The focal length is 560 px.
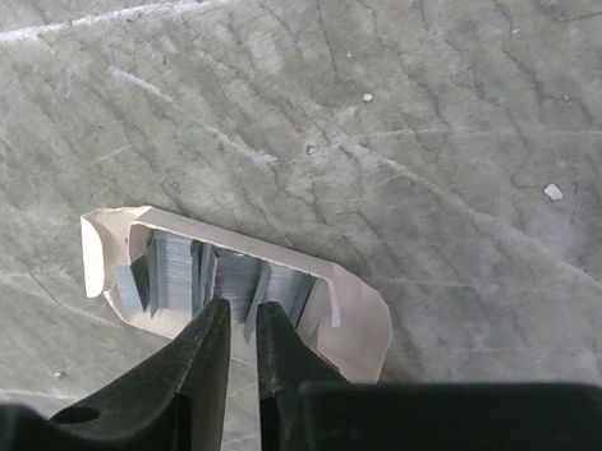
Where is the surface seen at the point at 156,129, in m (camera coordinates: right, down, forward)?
(-0.038, -0.025, 0.142)

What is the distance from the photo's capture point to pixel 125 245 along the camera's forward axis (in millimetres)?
151

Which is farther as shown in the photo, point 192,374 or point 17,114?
point 17,114

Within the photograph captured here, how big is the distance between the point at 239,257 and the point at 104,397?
7.2cm

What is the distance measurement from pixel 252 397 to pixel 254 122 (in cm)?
9.6

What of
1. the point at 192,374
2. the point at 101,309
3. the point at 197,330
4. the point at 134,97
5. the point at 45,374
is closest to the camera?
the point at 192,374

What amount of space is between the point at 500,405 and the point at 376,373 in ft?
0.425

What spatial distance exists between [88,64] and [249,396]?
0.376 ft

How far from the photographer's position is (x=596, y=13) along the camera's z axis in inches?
4.49

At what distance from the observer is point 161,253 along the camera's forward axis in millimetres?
152

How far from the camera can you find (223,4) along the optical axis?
0.409 feet

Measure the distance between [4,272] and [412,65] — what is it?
0.465 ft

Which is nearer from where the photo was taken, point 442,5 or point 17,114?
point 442,5

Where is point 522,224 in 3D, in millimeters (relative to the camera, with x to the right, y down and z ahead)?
(53, 0, 137)

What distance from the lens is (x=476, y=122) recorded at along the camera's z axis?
0.419 feet

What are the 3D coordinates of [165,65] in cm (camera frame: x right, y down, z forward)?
(-3.3, -3.9, 13.4)

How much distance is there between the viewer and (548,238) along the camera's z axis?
13.8 centimetres

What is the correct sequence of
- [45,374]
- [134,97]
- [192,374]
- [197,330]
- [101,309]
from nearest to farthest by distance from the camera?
[192,374]
[197,330]
[134,97]
[101,309]
[45,374]

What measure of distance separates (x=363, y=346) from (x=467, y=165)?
58 millimetres

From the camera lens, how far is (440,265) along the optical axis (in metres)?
0.146

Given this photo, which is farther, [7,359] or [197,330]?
[7,359]

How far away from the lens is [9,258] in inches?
6.79

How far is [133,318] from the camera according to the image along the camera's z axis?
6.50 inches
